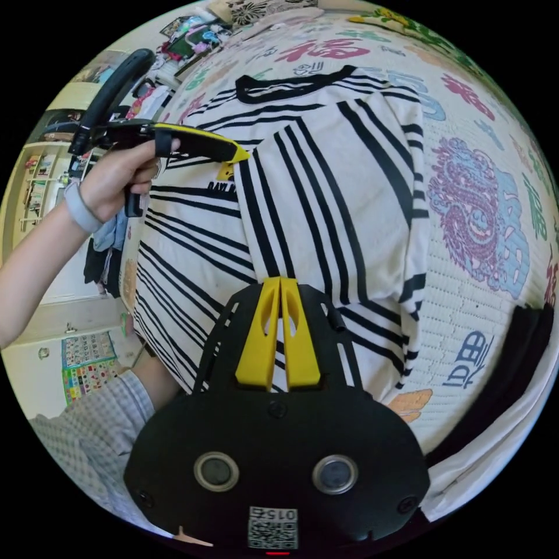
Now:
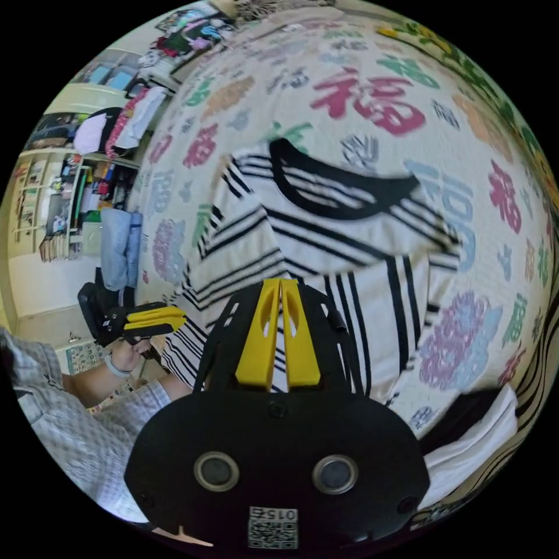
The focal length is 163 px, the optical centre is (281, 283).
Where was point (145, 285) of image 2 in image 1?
[129, 240]
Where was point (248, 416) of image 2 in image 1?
on the gripper
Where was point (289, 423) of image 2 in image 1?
on the gripper
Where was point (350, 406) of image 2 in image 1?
on the gripper
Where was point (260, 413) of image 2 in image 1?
on the gripper
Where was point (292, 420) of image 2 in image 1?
on the gripper
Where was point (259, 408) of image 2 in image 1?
on the gripper
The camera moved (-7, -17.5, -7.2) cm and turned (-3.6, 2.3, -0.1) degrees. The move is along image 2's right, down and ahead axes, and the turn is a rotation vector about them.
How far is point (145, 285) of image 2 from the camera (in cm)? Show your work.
Same point in image 1: (129, 240)
Lens distortion: too large to triangulate
Estimated depth ≈ 43.5 cm
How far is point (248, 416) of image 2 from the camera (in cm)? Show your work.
Same point in image 1: it moves with the camera, so can't triangulate
Estimated depth ≈ 4.2 cm
